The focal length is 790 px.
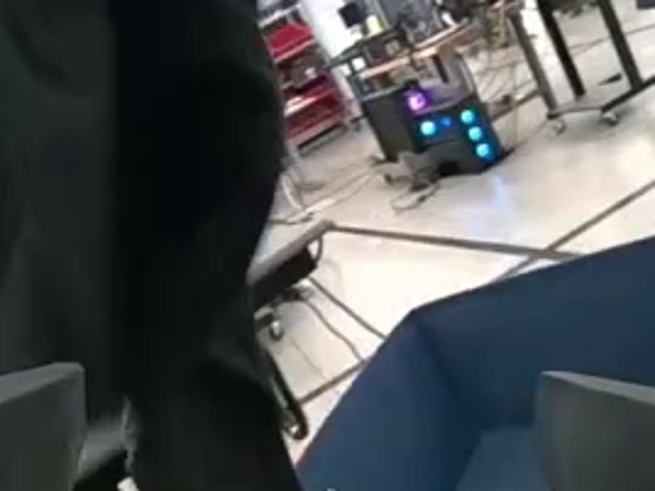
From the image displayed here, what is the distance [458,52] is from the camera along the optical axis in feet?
17.335

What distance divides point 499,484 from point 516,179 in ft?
13.488

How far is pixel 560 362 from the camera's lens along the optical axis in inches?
26.64

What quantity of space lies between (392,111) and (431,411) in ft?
16.187

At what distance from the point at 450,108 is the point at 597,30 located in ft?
3.756

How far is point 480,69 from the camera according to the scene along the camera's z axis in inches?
209.97

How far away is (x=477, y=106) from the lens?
527.3 cm

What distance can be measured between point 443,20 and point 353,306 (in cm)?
221.0

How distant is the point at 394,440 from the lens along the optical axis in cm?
65.6

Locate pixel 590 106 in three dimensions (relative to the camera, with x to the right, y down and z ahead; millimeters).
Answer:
(1591, -851, 5108)

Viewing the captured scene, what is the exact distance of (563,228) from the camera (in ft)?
12.034

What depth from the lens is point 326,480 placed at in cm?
58.3

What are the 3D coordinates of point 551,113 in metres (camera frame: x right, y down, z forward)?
(1.427, -0.851, 5.366)

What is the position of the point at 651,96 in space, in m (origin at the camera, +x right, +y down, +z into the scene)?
(1.883, -0.873, 4.932)

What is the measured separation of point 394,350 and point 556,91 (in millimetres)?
5053

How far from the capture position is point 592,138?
185.17 inches

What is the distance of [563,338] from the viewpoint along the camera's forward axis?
670 mm
